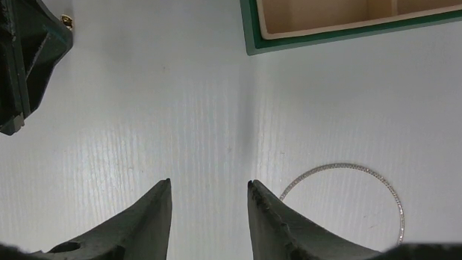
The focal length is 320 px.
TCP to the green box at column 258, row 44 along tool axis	2.7 inches
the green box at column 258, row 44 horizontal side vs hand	right
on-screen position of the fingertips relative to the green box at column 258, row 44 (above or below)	below
